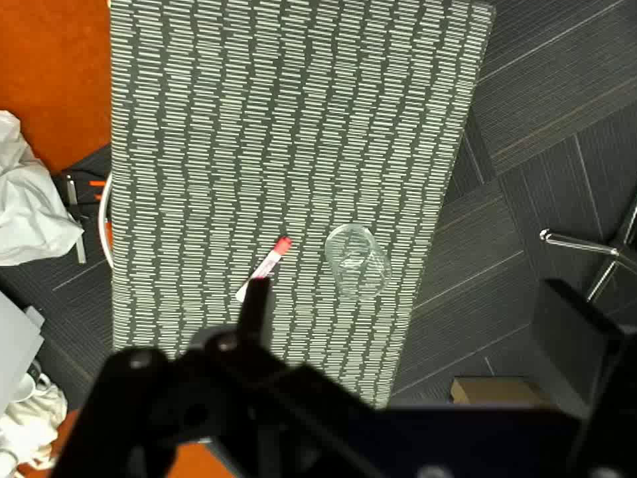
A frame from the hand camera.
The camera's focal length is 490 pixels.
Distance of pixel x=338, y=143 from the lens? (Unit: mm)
About 667 mm.
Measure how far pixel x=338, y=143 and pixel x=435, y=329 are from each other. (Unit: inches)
About 43.2 in.
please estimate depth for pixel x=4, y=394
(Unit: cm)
About 105.5 cm.
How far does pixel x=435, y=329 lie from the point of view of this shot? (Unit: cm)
About 160.9 cm.
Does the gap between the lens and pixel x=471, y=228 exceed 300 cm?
Nope.
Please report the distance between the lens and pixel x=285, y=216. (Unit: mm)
About 705 mm.
